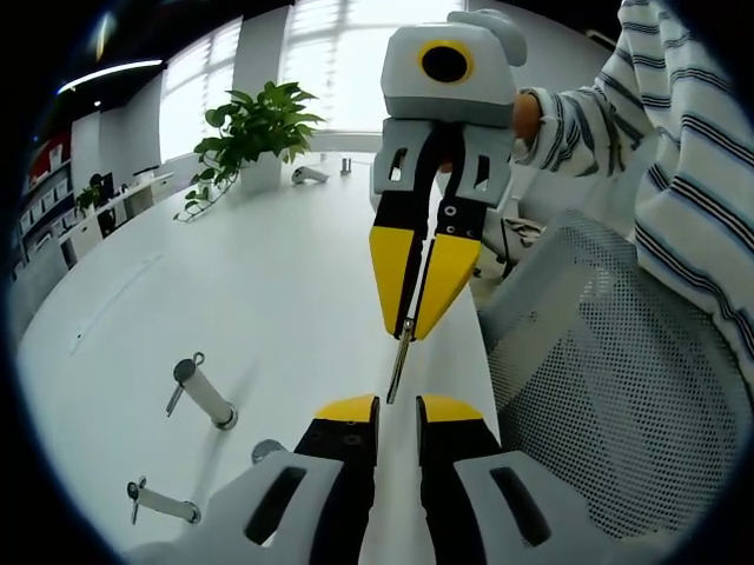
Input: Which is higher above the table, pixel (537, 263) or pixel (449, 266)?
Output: pixel (449, 266)
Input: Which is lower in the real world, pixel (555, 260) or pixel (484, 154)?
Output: pixel (555, 260)
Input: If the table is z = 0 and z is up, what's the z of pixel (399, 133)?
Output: approximately 17.9 cm
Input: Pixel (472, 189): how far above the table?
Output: approximately 15.6 cm
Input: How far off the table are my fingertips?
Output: approximately 6.6 cm
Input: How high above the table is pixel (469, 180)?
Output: approximately 15.9 cm
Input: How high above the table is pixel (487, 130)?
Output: approximately 19.0 cm
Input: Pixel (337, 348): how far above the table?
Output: approximately 0.0 cm
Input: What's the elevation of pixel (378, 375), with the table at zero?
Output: approximately 0.0 cm
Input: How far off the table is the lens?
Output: approximately 18.1 cm
